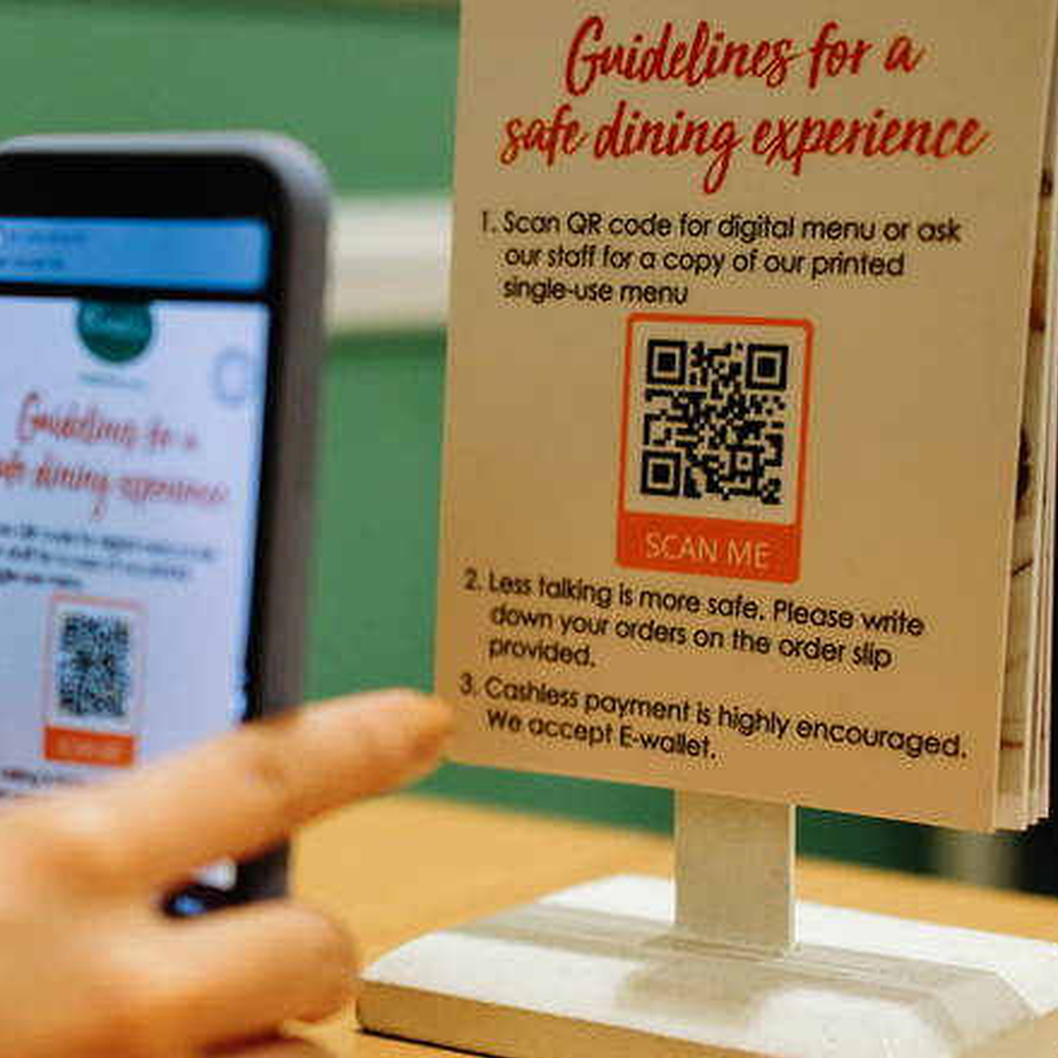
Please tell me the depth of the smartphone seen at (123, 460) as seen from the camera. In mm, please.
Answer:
496 millimetres
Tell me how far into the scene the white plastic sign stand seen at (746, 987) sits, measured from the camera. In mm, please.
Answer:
544 millimetres
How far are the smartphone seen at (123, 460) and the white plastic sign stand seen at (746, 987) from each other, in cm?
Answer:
16.7 centimetres
